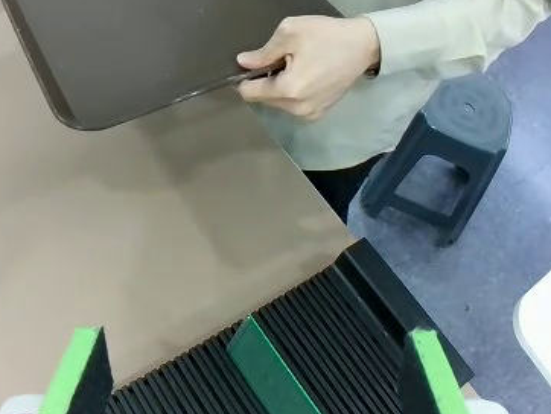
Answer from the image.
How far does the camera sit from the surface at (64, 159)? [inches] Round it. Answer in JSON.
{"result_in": 24}
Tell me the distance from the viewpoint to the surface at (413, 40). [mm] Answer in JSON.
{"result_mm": 463}
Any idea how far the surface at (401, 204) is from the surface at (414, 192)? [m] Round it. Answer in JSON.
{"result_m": 0.11}
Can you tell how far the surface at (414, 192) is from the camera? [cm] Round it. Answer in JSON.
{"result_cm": 167}
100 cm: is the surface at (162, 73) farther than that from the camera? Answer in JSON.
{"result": false}
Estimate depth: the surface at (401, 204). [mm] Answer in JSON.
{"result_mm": 1592}
